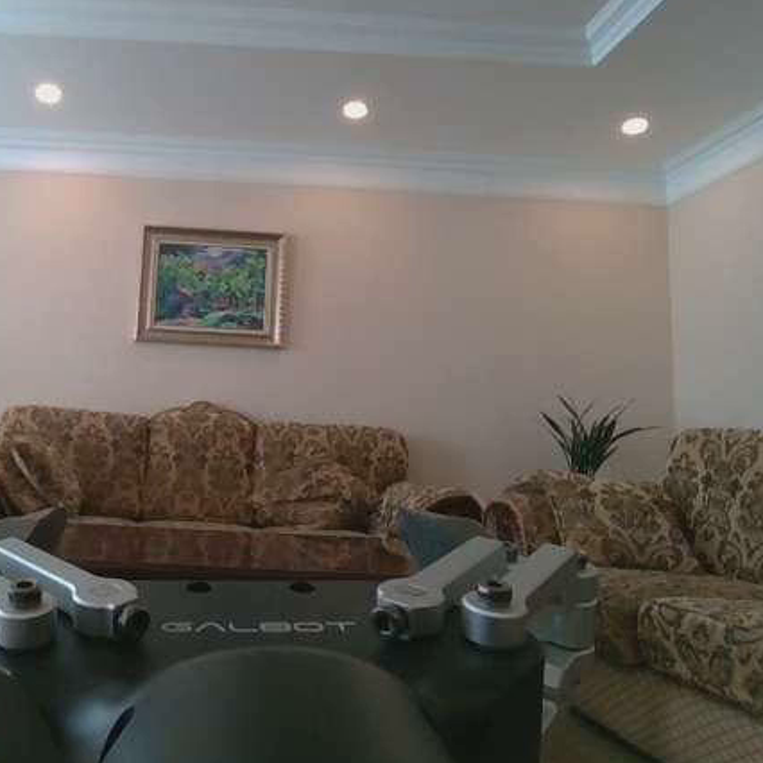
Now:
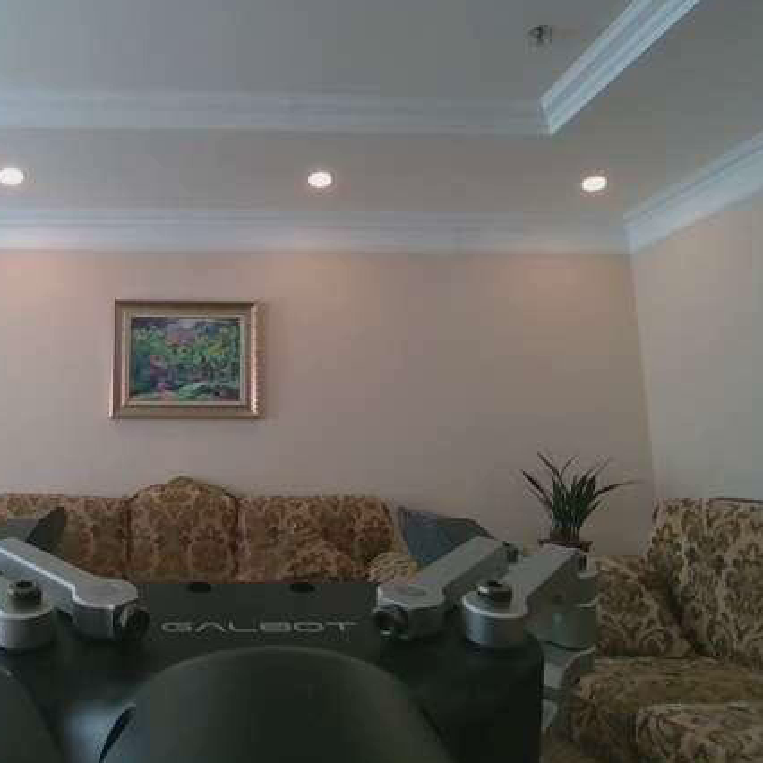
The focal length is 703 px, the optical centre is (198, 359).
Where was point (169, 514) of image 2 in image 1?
[188, 434]
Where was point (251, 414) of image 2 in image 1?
[273, 344]
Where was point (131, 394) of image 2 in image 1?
[156, 319]
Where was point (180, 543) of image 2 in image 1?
[197, 461]
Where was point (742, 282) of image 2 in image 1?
out of view
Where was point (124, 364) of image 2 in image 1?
[151, 289]
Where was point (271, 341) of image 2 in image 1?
[297, 273]
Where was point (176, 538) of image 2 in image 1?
[193, 456]
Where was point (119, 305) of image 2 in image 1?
[148, 231]
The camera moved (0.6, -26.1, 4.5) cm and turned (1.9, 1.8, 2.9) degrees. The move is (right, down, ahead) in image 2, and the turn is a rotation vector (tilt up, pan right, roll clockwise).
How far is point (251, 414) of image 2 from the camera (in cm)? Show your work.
Same point in image 1: (273, 344)
Lens distortion: small
With the camera's turn undone = (273, 344) rotated by (-1.9, -1.8, -2.9) degrees = (250, 364)
Parallax in y = 364 - 414 = -50 px
Pixels from centre = 364 - 359 = 5 px
Depth = (focal length * move down - pixels from centre * move ahead) / parallax = (703 * (-26.1) - 5 * 4.5) / (-50) = (-18348.3 - 22.5) / (-50) = -18370.8 / (-50) = 367.4 cm
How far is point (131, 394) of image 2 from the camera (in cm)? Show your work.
Same point in image 1: (156, 319)
Lens distortion: small
With the camera's turn undone = (156, 319) rotated by (-1.9, -1.8, -2.9) degrees = (132, 345)
Parallax in y = 345 - 394 = -49 px
Pixels from centre = 345 - 359 = -14 px
Depth = (focal length * move down - pixels from centre * move ahead) / parallax = (703 * (-26.1) - (-14) * 4.5) / (-49) = (-18348.3 - (-63)) / (-49) = -18285.3 / (-49) = 373.2 cm
